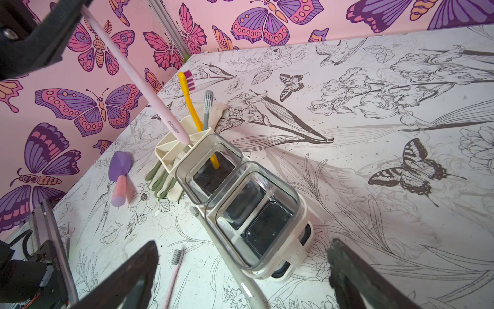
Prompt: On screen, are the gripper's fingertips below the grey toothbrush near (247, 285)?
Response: No.

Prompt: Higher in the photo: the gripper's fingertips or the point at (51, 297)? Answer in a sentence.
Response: The gripper's fingertips are higher in the photo.

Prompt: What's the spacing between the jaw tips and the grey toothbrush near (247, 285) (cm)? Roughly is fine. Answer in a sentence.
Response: From the end effector fingertips to the grey toothbrush near (247, 285) it is 16 centimetres.

